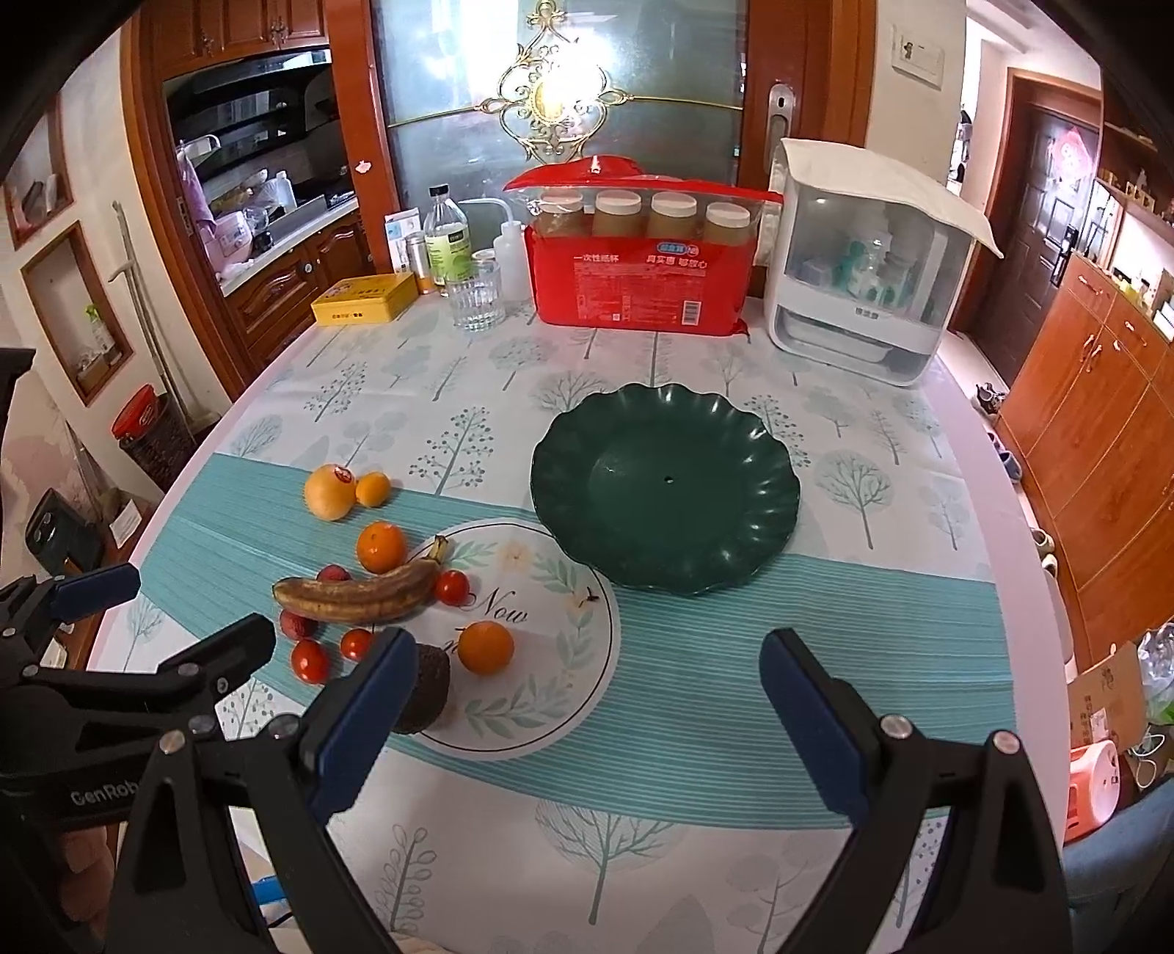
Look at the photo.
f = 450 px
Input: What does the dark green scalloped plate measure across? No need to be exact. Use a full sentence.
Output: The dark green scalloped plate measures 240 millimetres across.
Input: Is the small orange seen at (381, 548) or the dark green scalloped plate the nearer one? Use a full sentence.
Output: Of the dark green scalloped plate and the small orange seen at (381, 548), the one nearer the lens is the small orange.
